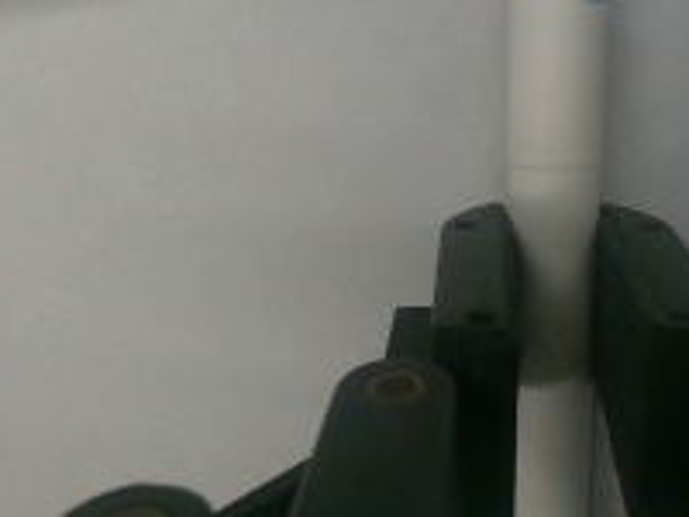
Q1. how much further back is the surface at (118,322) compared to the surface at (663,418)
(in centimeters) Round it. Answer in JSON.
A1. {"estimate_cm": 7}

Q2. Compare the depth of the pen at (559,67) and the surface at (80,277); which is closer to the camera? Answer in JSON.
A2. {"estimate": "pen at (559,67)"}

Q3. Which is nearer to us in this shot, the surface at (532,5) or the surface at (387,467)? Answer in JSON.
A3. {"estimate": "surface at (387,467)"}

Q4. Of the surface at (18,270) and the surface at (301,222), which has the smaller depth? Answer in JSON.
A4. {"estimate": "surface at (301,222)"}

Q5. What's the straight distance from the pen at (559,67) over to the surface at (80,277) (centimeters)? Round it. Answer in JSON.
A5. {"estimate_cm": 9}

Q6. how far away is the surface at (663,418) from the surface at (387,467)
(in centimeters) Round it. Answer in JSON.
A6. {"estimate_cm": 3}

